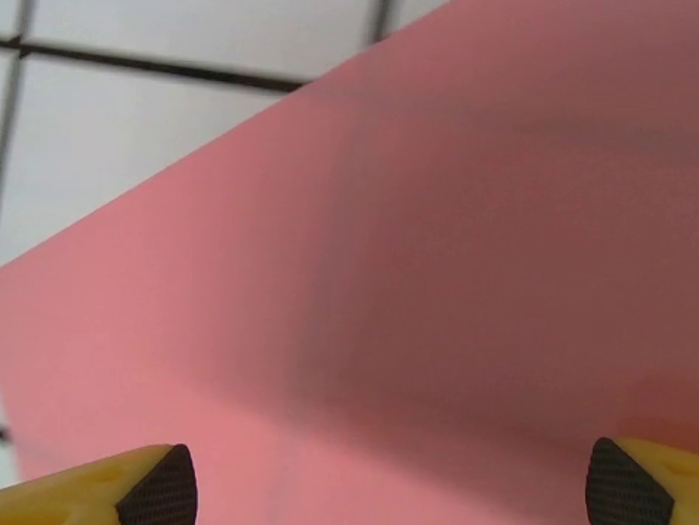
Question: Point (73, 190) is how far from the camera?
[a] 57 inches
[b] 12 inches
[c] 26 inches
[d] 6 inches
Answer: [d]

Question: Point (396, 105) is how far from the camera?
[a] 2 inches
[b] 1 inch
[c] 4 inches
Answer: [c]

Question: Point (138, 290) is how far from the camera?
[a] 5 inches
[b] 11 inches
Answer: [a]

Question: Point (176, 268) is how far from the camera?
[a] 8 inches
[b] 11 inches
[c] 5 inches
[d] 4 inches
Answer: [c]

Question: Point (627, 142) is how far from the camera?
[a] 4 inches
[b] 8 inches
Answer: [a]

